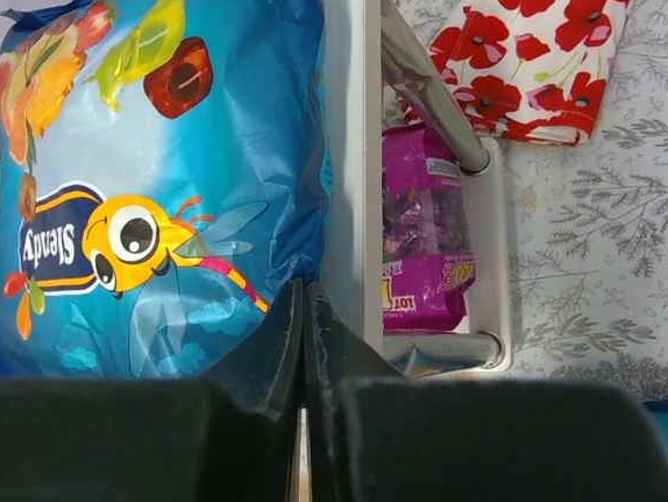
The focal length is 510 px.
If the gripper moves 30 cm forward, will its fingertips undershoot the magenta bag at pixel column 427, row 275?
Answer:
no
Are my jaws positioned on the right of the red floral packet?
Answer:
no
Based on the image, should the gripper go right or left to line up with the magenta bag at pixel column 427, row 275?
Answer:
right
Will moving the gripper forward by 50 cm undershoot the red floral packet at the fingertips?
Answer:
no
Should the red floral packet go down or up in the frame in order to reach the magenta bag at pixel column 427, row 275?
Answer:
down
